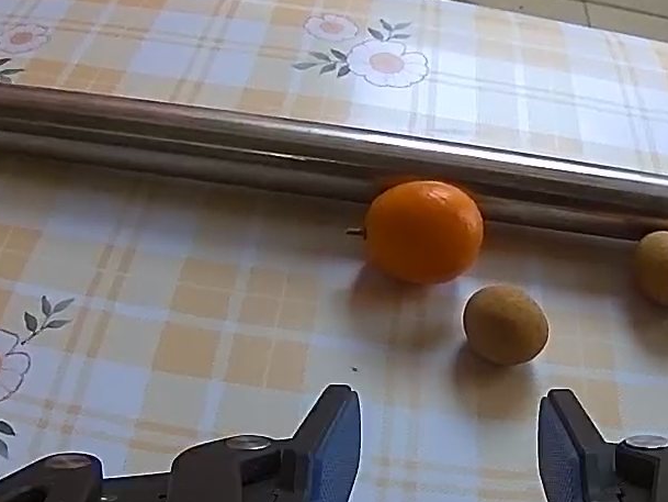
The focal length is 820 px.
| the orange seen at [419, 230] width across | 4 cm. |
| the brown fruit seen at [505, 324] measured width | 3 cm. |
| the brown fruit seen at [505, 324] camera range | 26 cm. |
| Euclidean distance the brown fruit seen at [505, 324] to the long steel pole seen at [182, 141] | 14 cm. |
